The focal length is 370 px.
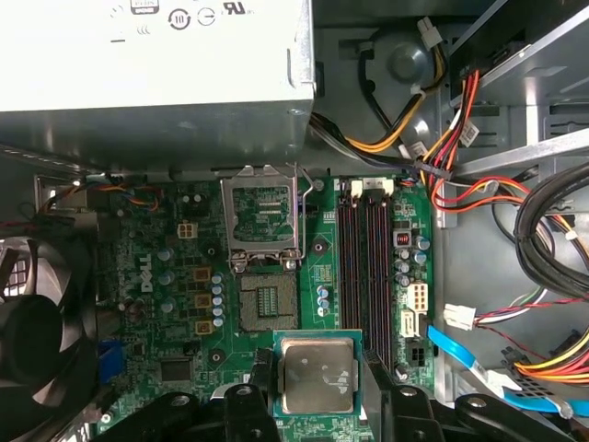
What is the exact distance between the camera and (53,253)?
17.9cm

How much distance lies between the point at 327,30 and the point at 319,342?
21.9cm

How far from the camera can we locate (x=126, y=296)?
253 mm

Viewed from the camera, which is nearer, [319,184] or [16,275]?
[16,275]

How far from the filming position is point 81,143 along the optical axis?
16.2cm

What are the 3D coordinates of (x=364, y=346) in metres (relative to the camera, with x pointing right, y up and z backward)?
(0.049, -0.084, -0.252)

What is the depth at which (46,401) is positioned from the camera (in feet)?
0.57

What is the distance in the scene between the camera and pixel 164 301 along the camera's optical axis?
248mm

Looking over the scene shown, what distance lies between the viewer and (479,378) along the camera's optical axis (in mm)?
229

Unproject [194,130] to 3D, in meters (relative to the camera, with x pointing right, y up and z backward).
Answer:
(-0.040, 0.038, -0.145)

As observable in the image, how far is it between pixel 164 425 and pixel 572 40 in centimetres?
21.7

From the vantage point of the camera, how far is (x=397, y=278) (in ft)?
0.83

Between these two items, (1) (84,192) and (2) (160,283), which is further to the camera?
(2) (160,283)

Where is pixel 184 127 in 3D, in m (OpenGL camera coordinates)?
(-0.043, 0.038, -0.141)

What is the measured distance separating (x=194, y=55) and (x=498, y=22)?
0.18 m

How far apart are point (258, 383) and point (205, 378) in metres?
0.16

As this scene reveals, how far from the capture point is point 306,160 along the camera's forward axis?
26.4 cm

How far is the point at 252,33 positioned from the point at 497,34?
16.0cm

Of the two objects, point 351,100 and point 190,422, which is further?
point 351,100

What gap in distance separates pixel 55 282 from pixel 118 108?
118mm

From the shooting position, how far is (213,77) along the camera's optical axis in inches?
4.39

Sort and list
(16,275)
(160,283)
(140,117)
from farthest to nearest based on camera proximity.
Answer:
1. (160,283)
2. (16,275)
3. (140,117)

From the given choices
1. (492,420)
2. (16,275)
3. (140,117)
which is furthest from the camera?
(16,275)
